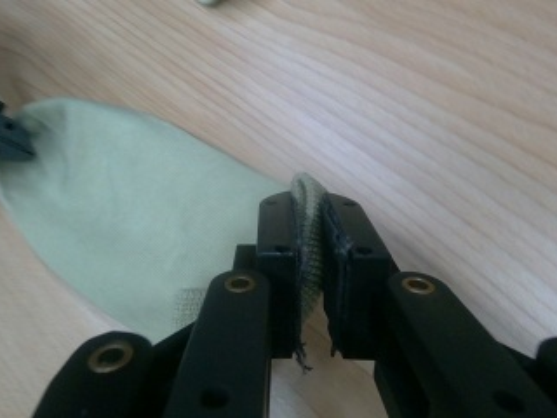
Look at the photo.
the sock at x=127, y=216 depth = 6 inches
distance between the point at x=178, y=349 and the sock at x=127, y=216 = 4 inches
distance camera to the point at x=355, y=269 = 3 inches
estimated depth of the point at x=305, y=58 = 7 inches
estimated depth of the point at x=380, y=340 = 3 inches
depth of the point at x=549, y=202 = 5 inches
